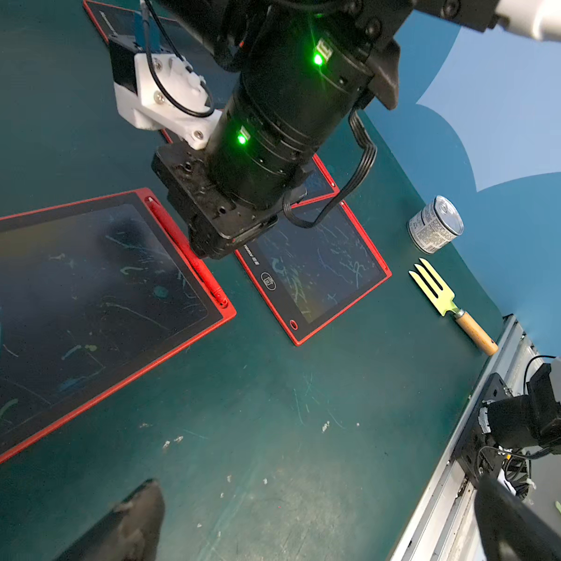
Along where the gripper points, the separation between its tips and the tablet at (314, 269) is 29.1 centimeters.
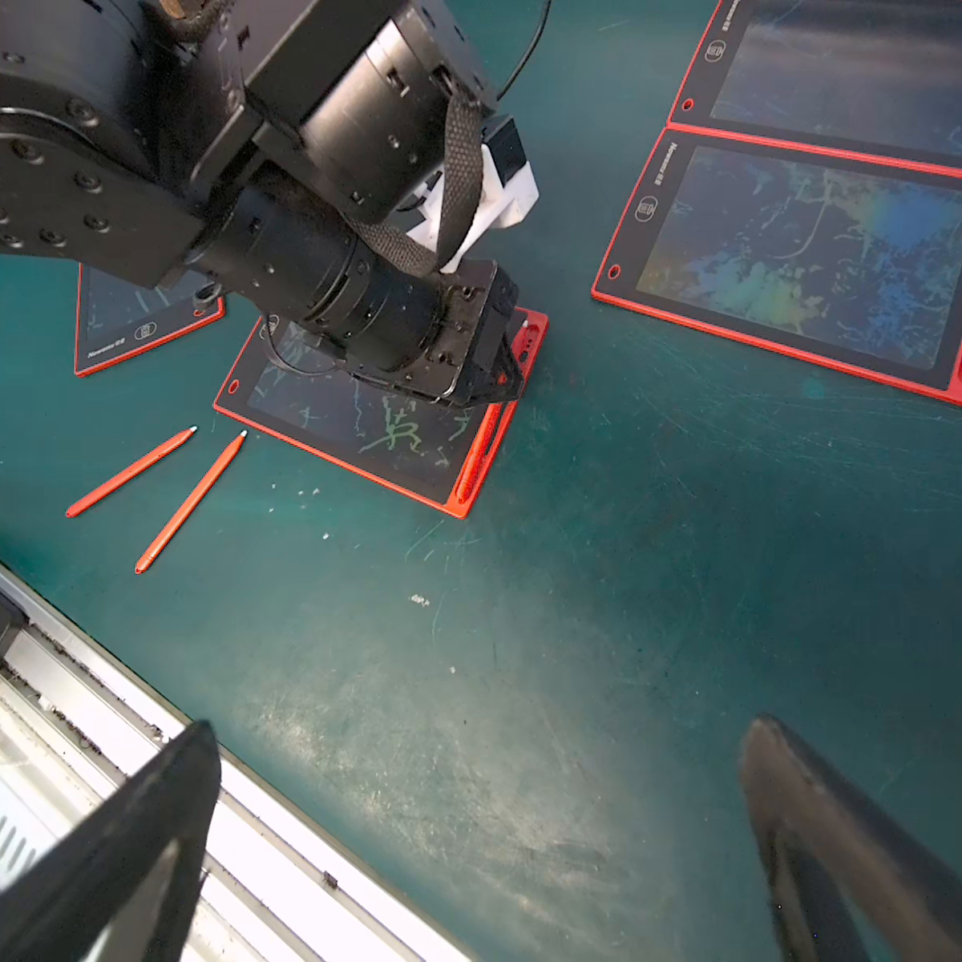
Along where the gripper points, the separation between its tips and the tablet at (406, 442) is 27.4 centimeters.
